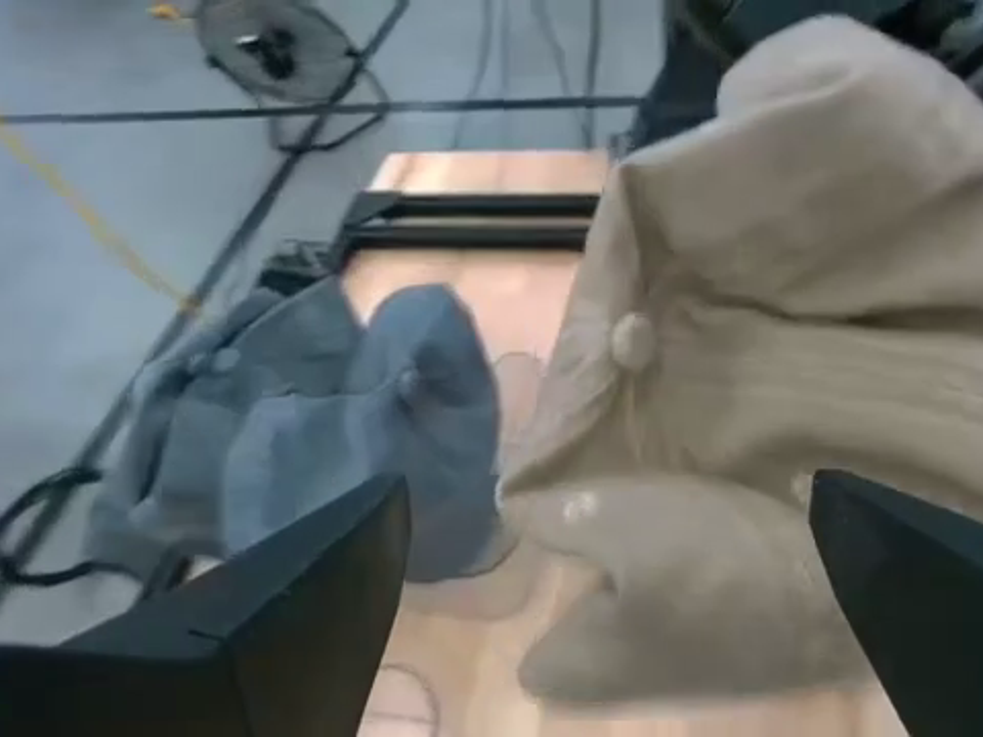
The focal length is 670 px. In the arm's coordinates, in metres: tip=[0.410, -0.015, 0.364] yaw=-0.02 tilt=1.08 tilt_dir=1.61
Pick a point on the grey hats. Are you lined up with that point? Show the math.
Grey hats: at (324, 418)
Spot straight below the gripper: below the picture
Gap right in the picture ≈ -0.156 m
Gap up in the picture ≈ 0.172 m
Picture right, in the arm's axes = (cos(yaw), sin(yaw)) = (cos(-0.02), sin(-0.02)) = (1.000, -0.020)
Picture up, in the arm's axes = (-sin(yaw), cos(yaw)) = (0.020, 1.000)
Move = gap right · picture right + gap up · picture up = -0.156 · (1.000, -0.020) + 0.172 · (0.020, 1.000) = (-0.153, 0.175) m
Target = tip + move = (0.410, -0.015) + (-0.153, 0.175) = (0.257, 0.160) m
Length of the move = √((-0.153)² + 0.175²) = 0.232 m
Lined up (within 0.02 m)? 0.232 ≥ 0.02, so no
